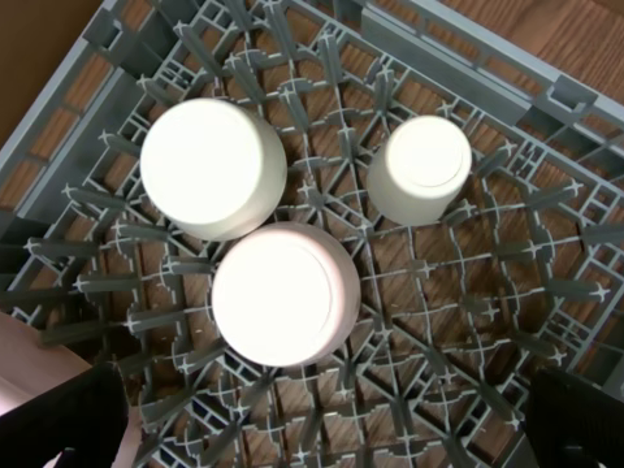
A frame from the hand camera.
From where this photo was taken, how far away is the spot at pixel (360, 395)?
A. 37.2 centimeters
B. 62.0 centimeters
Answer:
A
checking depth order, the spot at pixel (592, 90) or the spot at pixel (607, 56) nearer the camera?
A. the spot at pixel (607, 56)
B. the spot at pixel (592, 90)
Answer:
B
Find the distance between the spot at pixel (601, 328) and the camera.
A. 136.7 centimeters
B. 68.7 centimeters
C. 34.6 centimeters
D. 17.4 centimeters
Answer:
C
